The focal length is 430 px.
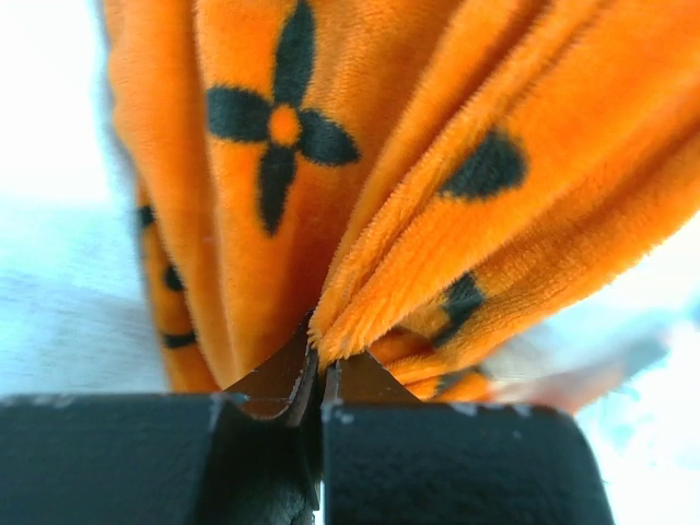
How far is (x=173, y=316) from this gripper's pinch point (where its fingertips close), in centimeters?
5.9

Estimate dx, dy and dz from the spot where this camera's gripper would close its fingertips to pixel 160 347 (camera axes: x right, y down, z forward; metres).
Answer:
(-0.066, 0.013, 0.013)

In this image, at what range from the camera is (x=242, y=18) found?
0.395ft

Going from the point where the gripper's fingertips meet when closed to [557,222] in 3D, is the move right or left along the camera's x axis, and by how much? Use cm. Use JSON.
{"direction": "right", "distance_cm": 6.4}

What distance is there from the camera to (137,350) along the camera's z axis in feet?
0.519

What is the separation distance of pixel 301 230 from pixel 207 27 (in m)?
0.063

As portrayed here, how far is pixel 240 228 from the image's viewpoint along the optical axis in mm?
131

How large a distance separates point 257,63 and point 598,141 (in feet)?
0.314

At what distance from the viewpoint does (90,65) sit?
13.1cm

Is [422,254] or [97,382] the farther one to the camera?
[97,382]

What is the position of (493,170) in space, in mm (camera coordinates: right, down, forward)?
(36, -24, 107)

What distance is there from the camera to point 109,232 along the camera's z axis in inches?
5.70

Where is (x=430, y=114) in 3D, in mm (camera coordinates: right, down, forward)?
(22, -40, 113)

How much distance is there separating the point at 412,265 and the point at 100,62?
0.116 meters

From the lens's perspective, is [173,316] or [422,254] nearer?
[422,254]

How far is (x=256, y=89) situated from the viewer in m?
0.126

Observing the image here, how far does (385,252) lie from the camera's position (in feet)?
0.348

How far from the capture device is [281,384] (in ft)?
0.271

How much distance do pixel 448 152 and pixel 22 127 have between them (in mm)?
122

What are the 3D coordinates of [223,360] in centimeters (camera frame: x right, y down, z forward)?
(-4.3, 3.2, 14.8)

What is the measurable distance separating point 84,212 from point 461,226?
0.389ft

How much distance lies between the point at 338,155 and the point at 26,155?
92mm

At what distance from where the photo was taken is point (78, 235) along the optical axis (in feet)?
0.455
